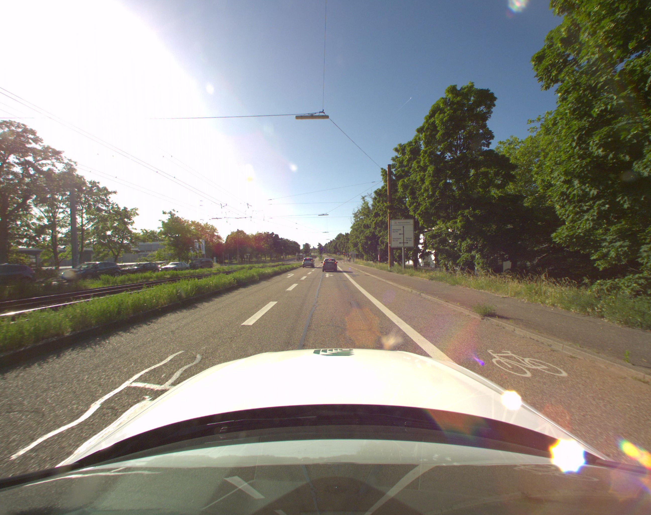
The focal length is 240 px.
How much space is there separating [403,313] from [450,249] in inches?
526

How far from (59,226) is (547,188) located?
40370 millimetres

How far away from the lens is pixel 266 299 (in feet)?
29.0

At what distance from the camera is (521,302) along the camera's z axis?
24.5ft

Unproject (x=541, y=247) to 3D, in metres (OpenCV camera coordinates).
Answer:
(19.81, -0.83, 22.80)

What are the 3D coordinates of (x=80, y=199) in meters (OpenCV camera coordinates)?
(-28.25, -6.31, 27.57)

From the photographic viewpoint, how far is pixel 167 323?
5.72m

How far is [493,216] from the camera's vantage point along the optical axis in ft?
44.7

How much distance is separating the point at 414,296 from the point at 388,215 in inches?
697

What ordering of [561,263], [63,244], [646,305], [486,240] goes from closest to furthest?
[646,305] → [486,240] → [561,263] → [63,244]

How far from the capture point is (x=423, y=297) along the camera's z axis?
912cm

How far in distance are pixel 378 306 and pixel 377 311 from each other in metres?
0.66

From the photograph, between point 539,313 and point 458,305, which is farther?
point 458,305

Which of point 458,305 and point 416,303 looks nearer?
point 458,305

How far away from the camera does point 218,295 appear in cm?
1012

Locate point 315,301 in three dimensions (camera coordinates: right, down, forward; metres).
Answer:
(-0.52, 1.54, 8.38)

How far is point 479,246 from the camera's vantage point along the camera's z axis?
17.2 m

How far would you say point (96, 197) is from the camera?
30.0 metres

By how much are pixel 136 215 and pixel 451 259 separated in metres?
44.6

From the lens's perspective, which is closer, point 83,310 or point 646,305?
point 83,310

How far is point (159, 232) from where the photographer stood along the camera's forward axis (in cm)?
4656

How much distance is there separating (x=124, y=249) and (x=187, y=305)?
35.3m

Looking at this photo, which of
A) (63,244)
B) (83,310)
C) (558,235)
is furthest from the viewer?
(63,244)
